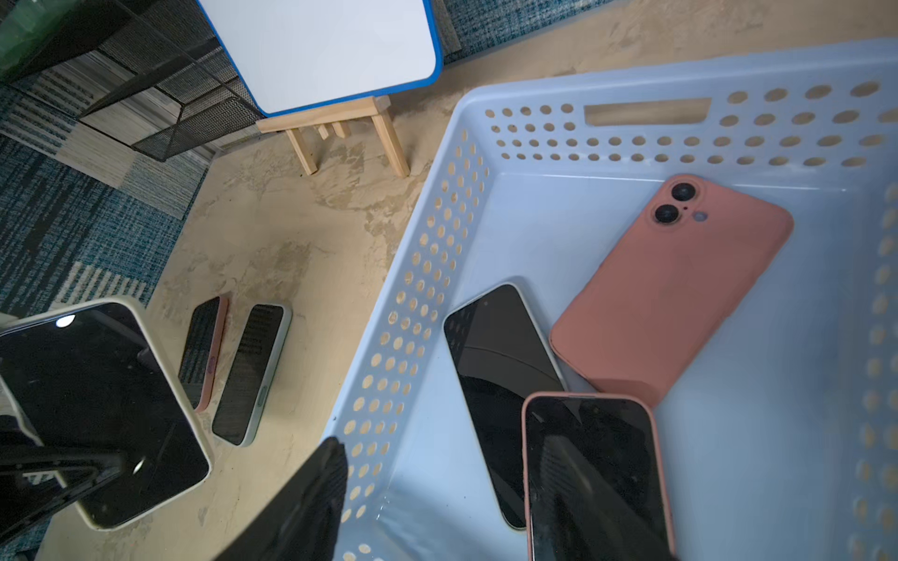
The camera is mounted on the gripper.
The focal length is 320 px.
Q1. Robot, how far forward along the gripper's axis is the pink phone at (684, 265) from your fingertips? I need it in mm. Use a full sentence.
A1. In the pointing direction, the distance still to close between the jaws and the pink phone at (684, 265) is 126 millimetres.

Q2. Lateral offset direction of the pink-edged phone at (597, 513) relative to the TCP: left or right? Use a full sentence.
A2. To bring the tool in line with the pink-edged phone at (597, 513), nudge it right.

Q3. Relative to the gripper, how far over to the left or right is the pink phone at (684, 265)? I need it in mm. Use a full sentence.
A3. With respect to the gripper tips, the lateral displacement of the pink phone at (684, 265) is 156 millimetres to the right.

